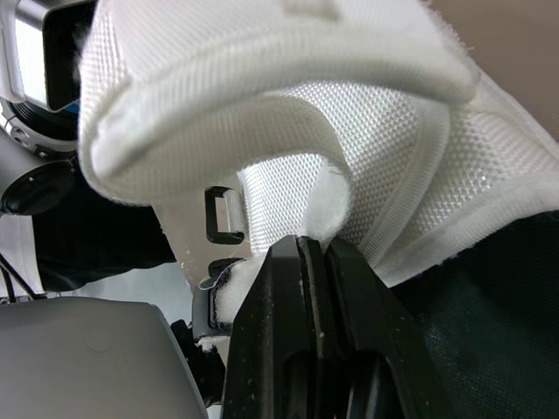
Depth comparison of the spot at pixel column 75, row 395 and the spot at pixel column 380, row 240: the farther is the spot at pixel column 75, row 395.
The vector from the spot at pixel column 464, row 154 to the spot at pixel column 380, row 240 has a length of 3cm.
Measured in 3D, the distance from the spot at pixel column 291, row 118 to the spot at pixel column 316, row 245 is 3cm.
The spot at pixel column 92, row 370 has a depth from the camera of 25cm.
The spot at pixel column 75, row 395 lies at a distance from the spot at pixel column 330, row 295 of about 26cm.
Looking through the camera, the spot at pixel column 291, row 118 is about 6cm away.
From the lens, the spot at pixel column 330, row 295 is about 7cm away.
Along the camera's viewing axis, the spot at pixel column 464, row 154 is 8cm out.
